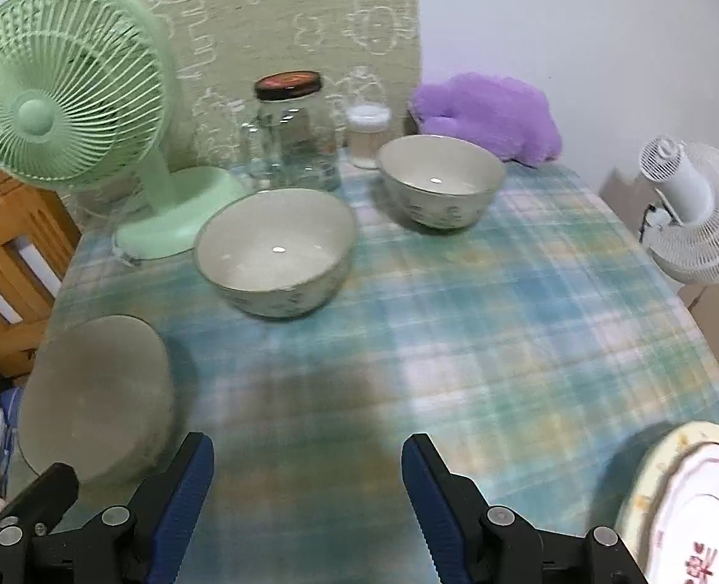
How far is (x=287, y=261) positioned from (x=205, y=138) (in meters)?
0.277

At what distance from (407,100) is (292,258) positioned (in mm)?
323

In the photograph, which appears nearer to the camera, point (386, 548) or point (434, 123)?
point (386, 548)

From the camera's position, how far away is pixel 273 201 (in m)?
0.319

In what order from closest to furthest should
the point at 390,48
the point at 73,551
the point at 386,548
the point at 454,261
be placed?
the point at 73,551, the point at 386,548, the point at 454,261, the point at 390,48

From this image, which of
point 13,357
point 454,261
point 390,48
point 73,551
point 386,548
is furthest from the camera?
point 13,357

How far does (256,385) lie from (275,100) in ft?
0.873

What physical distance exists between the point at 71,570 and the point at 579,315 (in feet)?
1.221

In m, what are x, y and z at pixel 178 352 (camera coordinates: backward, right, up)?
(-0.287, -0.150, -0.048)

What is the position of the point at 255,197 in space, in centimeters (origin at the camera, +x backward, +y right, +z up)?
(-31.6, -8.7, 8.4)

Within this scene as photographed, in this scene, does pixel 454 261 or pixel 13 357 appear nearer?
pixel 454 261

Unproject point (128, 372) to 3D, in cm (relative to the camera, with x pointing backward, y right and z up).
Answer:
(-20.2, -14.3, -4.8)

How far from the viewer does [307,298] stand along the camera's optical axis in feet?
0.849

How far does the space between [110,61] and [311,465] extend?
12.53 inches

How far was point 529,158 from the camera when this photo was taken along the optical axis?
474 mm

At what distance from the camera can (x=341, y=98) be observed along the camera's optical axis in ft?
1.545

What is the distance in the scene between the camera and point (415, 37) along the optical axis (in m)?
0.423

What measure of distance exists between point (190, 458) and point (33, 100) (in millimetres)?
291

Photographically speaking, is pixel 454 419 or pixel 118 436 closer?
pixel 118 436

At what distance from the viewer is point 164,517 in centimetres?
6.4

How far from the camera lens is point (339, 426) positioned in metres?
0.245

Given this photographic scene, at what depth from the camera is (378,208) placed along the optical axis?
409 mm

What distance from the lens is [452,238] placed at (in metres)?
0.374
